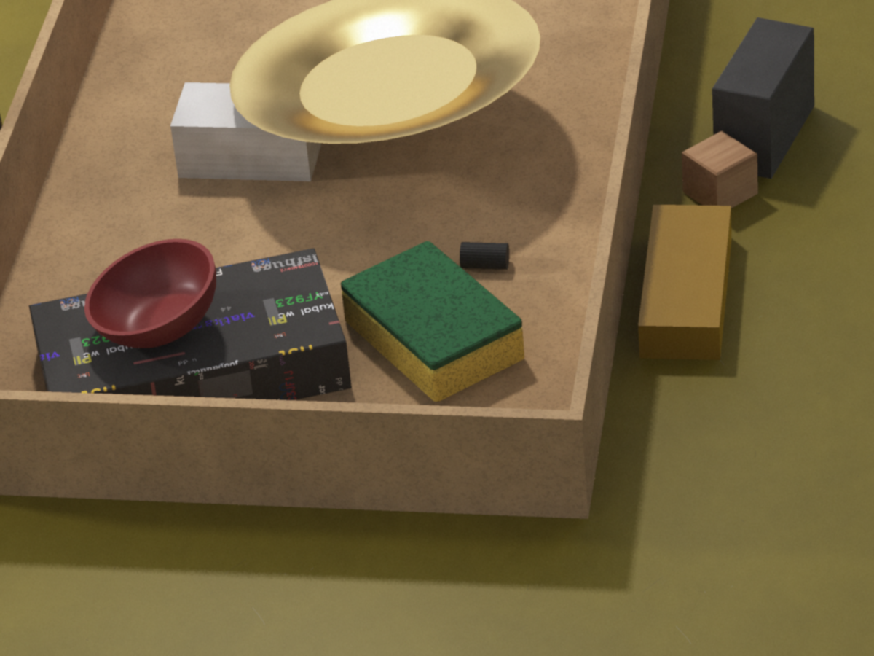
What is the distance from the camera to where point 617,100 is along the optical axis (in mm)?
2292

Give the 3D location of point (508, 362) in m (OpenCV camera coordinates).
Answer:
(0.043, 0.021, 2.082)

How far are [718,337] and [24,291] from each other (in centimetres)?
44.4

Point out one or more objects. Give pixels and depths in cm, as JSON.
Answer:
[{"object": "box", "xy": [225, 354], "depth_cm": 205.6}, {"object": "block", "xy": [232, 141], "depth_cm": 223.6}]

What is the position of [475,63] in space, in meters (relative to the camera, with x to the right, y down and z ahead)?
(0.025, -0.171, 2.237)

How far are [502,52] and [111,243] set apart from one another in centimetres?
28.1

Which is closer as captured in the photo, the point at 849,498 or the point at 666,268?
the point at 849,498

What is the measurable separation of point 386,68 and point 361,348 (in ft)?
0.753

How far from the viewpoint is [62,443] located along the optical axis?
200.1 cm

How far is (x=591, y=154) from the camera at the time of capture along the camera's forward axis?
224.7 cm

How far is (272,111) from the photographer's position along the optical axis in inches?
87.04

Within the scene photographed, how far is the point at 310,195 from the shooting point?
2.235 metres

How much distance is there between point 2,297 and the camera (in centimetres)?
217.6

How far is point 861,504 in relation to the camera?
197.3 centimetres

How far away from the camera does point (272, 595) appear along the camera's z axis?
1.950m

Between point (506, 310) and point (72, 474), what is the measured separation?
28.0 cm

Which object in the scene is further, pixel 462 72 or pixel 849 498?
pixel 462 72

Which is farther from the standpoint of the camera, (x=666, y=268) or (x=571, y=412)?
(x=666, y=268)
